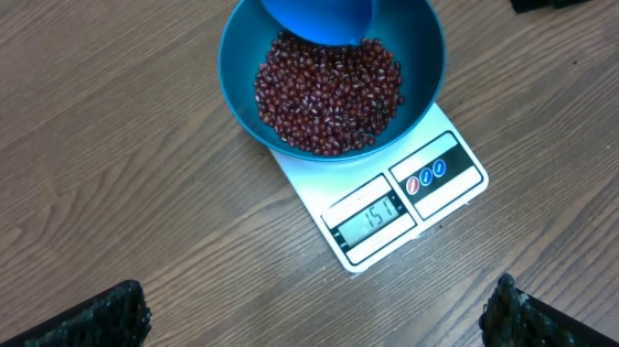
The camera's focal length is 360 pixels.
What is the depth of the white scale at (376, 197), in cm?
32.6
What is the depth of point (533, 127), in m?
0.34
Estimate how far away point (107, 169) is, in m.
0.36
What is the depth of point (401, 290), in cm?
31.5
